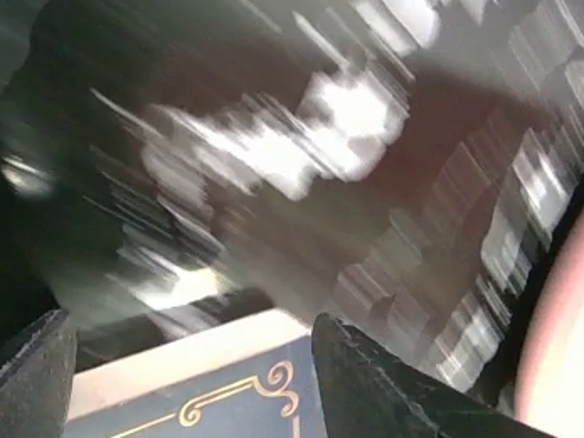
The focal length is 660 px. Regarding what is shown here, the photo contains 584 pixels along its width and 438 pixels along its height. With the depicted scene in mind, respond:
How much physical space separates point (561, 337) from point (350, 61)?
11.6cm

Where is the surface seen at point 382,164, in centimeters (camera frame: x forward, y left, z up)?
(18.6, -2.4, 1.5)

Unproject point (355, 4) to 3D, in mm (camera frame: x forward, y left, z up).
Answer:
(165, -15, 52)

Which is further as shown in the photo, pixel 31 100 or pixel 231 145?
pixel 231 145

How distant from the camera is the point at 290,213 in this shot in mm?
174

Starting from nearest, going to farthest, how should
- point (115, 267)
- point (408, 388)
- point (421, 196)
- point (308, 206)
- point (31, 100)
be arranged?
point (408, 388) < point (31, 100) < point (115, 267) < point (308, 206) < point (421, 196)

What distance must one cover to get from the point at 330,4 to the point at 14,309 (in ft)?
0.337

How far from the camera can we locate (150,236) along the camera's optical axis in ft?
0.500

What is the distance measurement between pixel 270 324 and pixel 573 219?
0.410 feet

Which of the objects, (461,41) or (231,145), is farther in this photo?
(461,41)

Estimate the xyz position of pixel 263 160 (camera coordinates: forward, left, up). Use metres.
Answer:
(0.164, 0.007, 0.014)

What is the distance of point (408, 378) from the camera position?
4.09 inches

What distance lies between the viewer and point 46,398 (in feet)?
0.373

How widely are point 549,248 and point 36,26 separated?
0.188 metres

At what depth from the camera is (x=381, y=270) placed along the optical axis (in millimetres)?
200

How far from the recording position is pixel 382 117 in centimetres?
18.1

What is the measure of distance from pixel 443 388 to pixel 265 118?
0.277 feet

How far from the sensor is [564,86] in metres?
0.219

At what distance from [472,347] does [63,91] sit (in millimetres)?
168

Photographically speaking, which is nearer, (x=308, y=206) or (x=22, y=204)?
(x=22, y=204)

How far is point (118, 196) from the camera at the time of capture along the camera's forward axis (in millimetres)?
145

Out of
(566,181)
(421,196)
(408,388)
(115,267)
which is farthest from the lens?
(566,181)

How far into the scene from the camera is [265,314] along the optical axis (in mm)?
178
